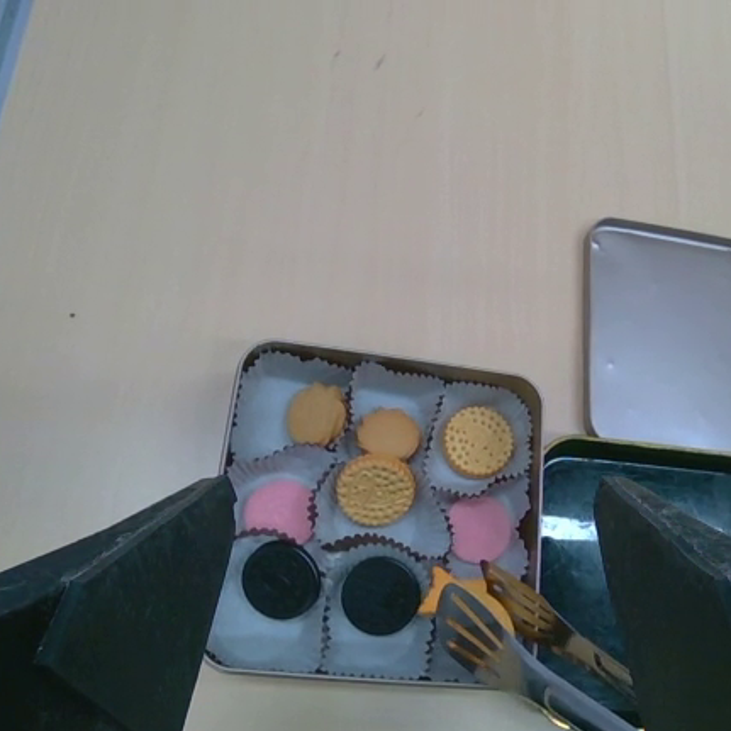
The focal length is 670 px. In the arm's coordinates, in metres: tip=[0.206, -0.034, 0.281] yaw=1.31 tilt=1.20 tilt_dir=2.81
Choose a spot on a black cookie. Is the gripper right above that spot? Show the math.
Black cookie: pixel (380, 592)
Where the gripper would land: (350, 572)
Error right in the picture ≈ 0.019 m
Error up in the picture ≈ -0.012 m
Picture right, in the arm's axes = (cos(yaw), sin(yaw)) = (cos(1.31), sin(1.31)) = (0.258, 0.966)
Picture up, in the arm's axes = (-sin(yaw), cos(yaw)) = (-0.966, 0.258)
Move = error right * picture right + error up * picture up = 0.019 * (0.258, 0.966) + (-0.012) * (-0.966, 0.258) = (0.016, 0.015) m
Target = tip + move = (0.206, -0.034) + (0.016, 0.015) = (0.222, -0.019) m
Length of the move = sqrt(0.016^2 + 0.015^2) = 0.022 m
Lined up (within 0.02 m)? 0.022 >= 0.02, so no
